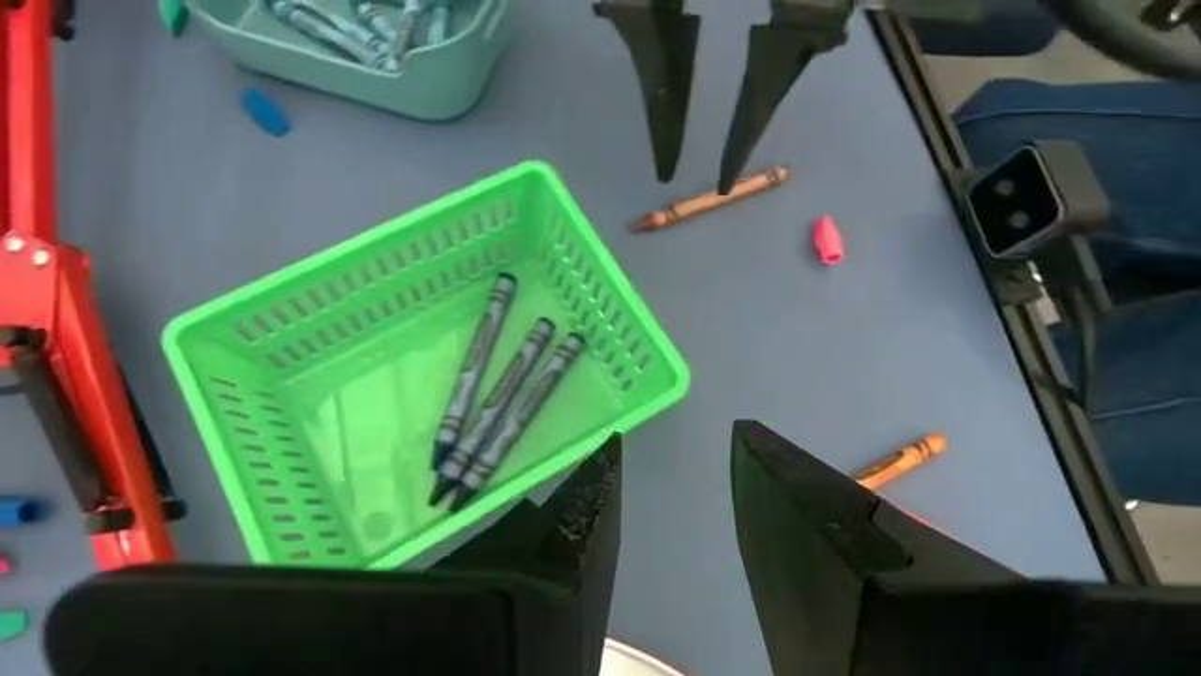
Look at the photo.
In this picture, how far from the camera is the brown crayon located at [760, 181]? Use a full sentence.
The depth of the brown crayon located at [760, 181] is 31.2 centimeters.

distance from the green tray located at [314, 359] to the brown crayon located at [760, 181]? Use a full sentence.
The green tray located at [314, 359] and the brown crayon located at [760, 181] sit about 23.0 centimeters from each other.

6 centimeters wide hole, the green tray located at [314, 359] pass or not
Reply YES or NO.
NO

